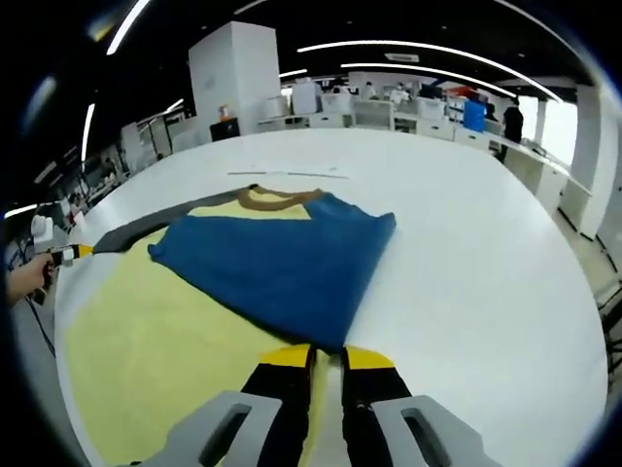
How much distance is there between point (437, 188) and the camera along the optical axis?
0.957ft

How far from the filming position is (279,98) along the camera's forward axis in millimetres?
2041

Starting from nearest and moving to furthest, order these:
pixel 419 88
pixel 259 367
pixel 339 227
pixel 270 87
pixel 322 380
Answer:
1. pixel 259 367
2. pixel 322 380
3. pixel 339 227
4. pixel 270 87
5. pixel 419 88

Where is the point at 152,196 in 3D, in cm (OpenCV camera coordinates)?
(-51.1, -16.4, 44.6)

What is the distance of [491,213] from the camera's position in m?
0.231

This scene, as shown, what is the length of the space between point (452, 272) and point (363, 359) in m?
0.127

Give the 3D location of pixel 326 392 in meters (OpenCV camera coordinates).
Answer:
(0.002, 0.083, 0.100)

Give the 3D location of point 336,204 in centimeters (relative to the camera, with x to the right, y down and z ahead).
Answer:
(1.8, -5.7, 25.2)

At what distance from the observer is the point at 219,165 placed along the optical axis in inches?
20.47

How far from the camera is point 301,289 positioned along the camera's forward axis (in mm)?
153

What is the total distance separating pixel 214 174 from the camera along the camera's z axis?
45.6 cm

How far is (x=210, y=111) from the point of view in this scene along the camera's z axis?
2.225m

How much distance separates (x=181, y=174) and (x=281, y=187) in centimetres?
50.3

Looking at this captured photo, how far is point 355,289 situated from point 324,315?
31 millimetres

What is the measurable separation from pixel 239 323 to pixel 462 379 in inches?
6.46

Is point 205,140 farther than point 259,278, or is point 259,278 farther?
point 205,140

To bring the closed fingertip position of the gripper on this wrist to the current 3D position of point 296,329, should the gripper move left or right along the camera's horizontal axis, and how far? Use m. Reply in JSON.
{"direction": "left", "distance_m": 0.028}

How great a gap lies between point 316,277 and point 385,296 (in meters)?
0.056

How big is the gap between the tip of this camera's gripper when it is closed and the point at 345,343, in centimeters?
0.8

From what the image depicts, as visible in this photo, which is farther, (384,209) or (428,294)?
(384,209)

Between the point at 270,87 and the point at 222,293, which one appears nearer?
the point at 222,293

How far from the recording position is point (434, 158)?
1.404 ft

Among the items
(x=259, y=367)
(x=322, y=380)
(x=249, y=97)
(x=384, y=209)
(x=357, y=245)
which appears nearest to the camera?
(x=259, y=367)

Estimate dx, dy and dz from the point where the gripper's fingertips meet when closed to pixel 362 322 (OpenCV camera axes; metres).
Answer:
(0.017, -0.004, 0.010)

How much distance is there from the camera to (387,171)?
35.1 cm

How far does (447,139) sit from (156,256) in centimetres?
232.0

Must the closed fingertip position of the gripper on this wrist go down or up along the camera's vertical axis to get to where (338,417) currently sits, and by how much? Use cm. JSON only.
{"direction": "down", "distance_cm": 3.8}
